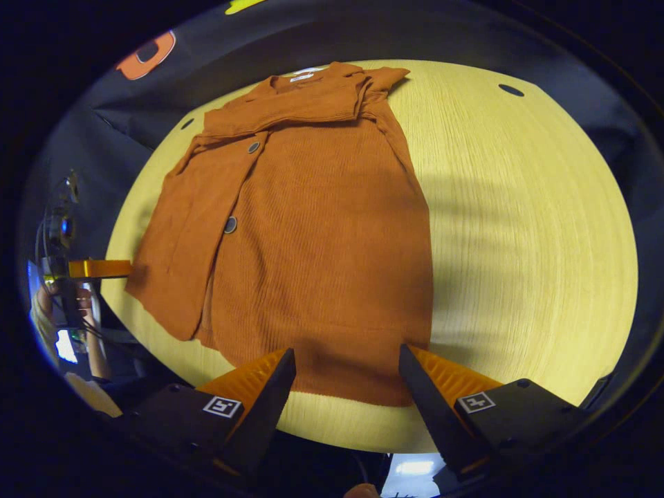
the spot at pixel 215,146 or the pale wooden table at 526,227 nearer to camera
[A] the spot at pixel 215,146
[B] the pale wooden table at 526,227
B
From the camera's viewpoint, is the spot at pixel 475,254 closer in than the garment at 311,227?
[A] No
[B] Yes
B
distance from camera to the spot at pixel 424,221?
[A] 28.8 cm
[B] 45.7 cm
[C] 18.1 cm
[D] 11.4 cm
C
How far off is the spot at pixel 327,399 from whoever took this picture?
[A] 30.6 cm
[B] 15.5 cm
B
The spot at pixel 485,219 — depth?
[A] 16.8 cm
[B] 9.4 cm
[C] 5.2 cm
[D] 2.9 cm
A
Find the difference in distance from the camera, the spot at pixel 297,223 versus the spot at pixel 313,313.
[A] 3.5 cm
[B] 1.7 cm
A
What is the distance between the garment at 311,227 and the pale wooden table at 526,227, measured point to point?
[A] 21.2 cm
[B] 101.6 cm
[C] 46.4 cm
A
